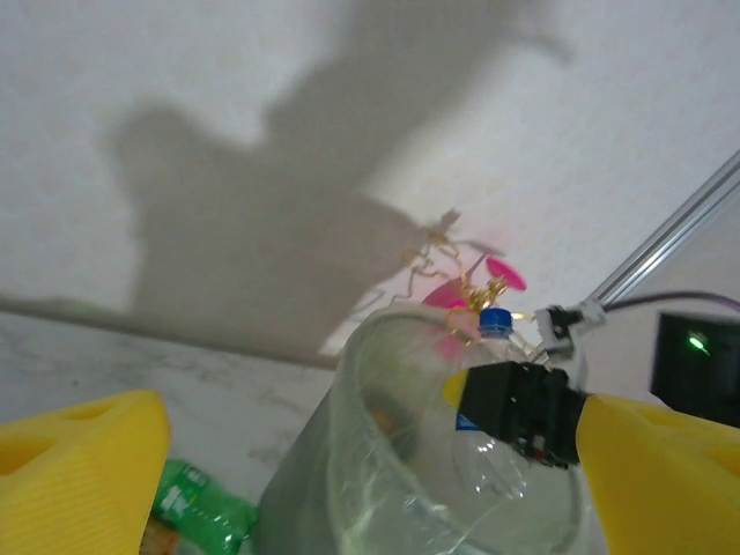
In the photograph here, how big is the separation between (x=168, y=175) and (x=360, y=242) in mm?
266

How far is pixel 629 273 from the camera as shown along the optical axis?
83.0cm

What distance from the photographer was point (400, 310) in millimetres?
496

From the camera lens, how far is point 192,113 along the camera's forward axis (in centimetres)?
48.3

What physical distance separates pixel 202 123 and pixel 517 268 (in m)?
0.541

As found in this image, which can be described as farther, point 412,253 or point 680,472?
point 412,253

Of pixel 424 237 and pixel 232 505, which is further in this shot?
pixel 424 237

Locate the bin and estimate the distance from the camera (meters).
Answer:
(348, 464), 0.349 meters

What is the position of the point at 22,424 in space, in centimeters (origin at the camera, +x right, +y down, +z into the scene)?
(-5.9, 2.6, 7.7)

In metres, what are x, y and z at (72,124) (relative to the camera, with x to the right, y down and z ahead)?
(-0.306, -0.156, 0.463)

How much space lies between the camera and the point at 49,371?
54.2 cm

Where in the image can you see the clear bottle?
(496, 335)

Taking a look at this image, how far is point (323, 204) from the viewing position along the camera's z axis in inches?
23.46

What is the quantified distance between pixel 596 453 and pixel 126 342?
0.661 metres

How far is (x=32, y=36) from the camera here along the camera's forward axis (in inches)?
16.11

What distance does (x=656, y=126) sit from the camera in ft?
2.090

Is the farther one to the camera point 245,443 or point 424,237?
point 424,237

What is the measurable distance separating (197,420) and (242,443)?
0.219 ft

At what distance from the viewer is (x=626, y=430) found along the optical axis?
0.255ft
